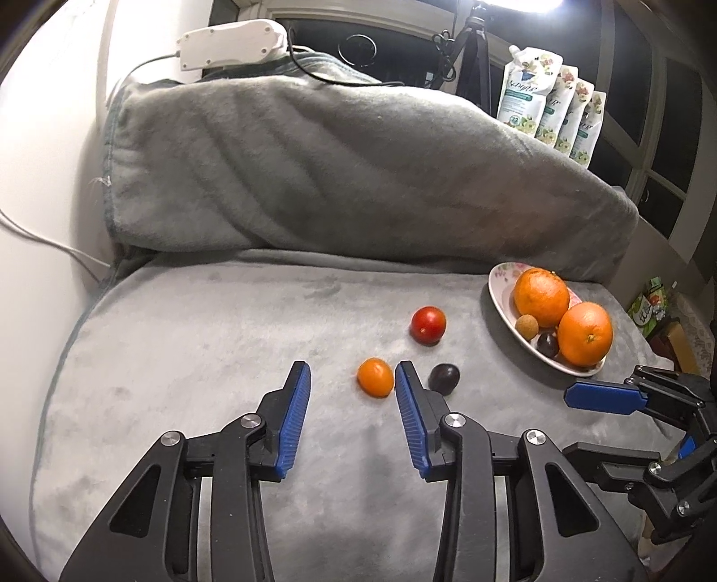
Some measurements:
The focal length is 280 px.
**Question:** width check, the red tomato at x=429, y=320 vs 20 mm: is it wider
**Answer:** Yes

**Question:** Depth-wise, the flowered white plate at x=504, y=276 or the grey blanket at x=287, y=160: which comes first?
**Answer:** The grey blanket

